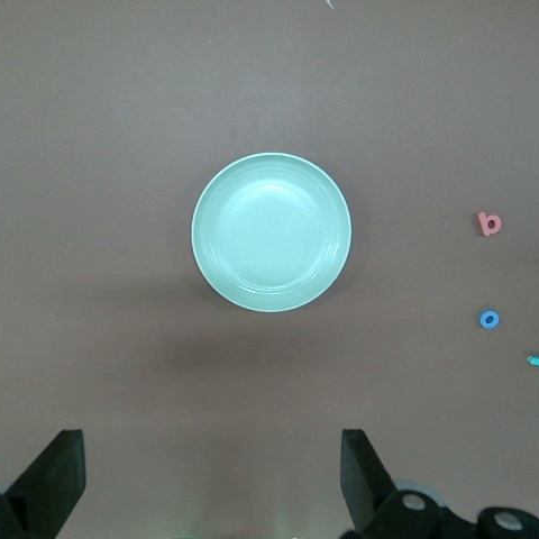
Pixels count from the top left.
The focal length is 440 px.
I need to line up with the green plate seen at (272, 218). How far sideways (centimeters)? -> Right by 4.9 cm.
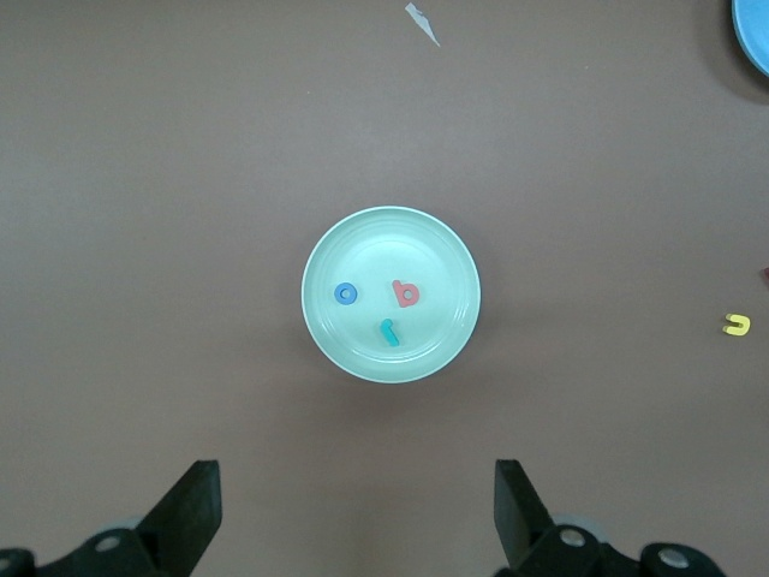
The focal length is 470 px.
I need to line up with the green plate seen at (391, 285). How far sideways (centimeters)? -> Right by 1.3 cm.
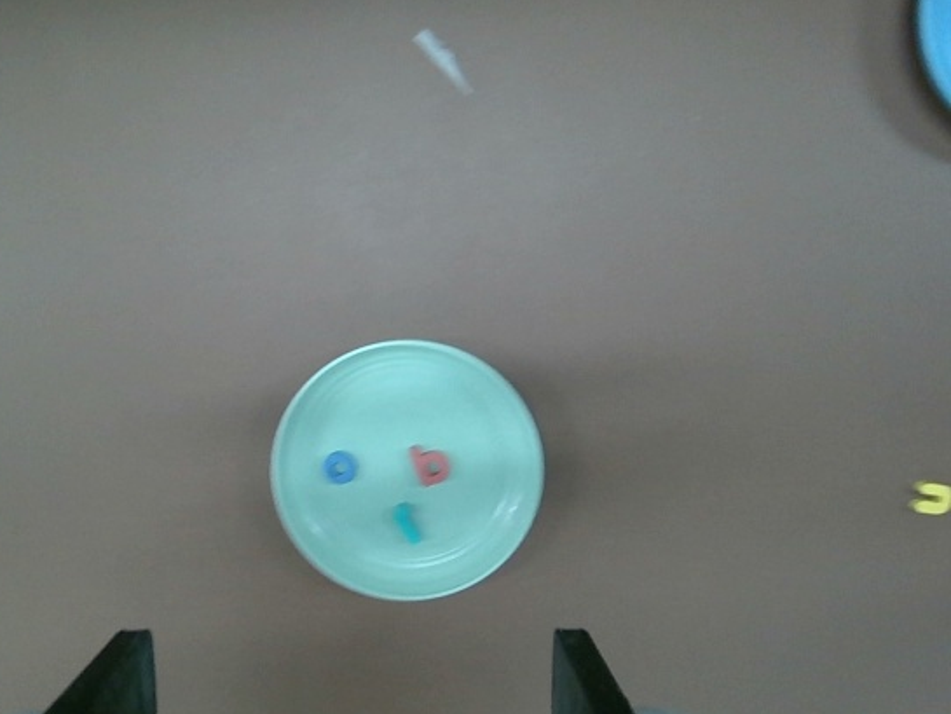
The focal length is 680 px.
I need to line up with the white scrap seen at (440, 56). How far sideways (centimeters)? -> Right by 3.9 cm.
